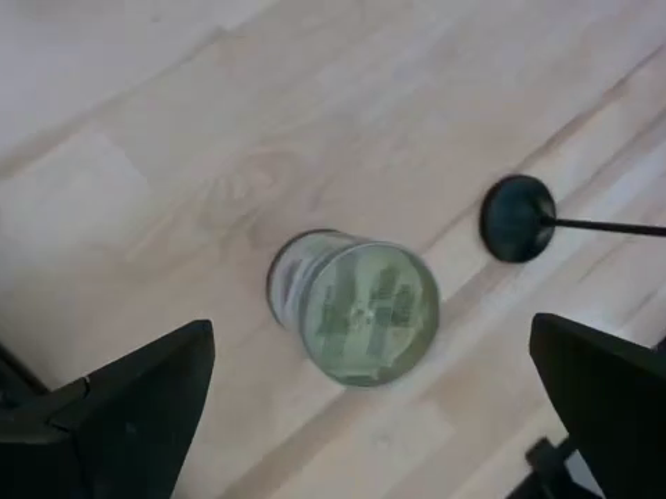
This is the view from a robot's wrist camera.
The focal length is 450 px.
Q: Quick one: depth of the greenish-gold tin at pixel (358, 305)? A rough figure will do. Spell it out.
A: twenty-two centimetres
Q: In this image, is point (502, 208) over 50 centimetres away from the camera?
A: no
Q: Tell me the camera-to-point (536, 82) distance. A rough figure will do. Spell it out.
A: thirty-five centimetres
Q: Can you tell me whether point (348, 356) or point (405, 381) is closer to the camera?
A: point (348, 356)
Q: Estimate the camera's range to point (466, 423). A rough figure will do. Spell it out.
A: thirty-six centimetres
